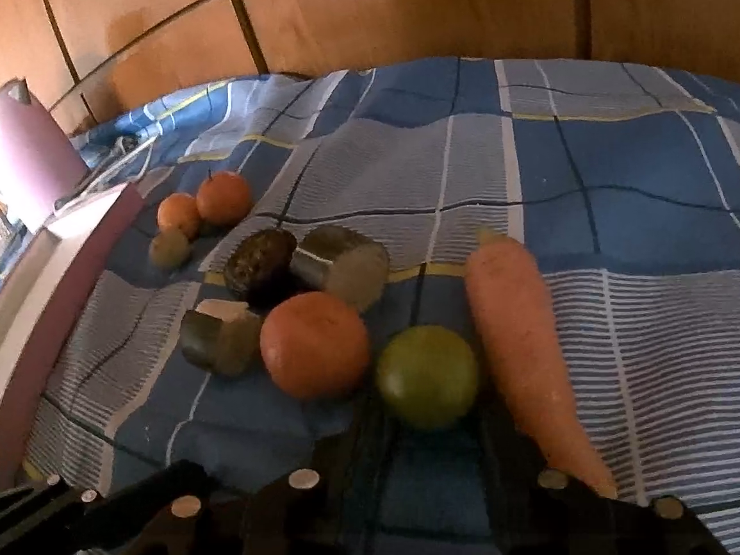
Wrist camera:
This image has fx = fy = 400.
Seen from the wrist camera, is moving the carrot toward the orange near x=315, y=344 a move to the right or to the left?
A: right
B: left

B

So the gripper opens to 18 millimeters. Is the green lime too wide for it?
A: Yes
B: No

A

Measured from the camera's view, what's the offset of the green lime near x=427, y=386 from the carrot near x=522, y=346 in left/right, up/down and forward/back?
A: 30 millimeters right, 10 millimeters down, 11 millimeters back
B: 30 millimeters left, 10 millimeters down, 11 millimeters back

B

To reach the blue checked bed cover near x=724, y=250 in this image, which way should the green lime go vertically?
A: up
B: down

A

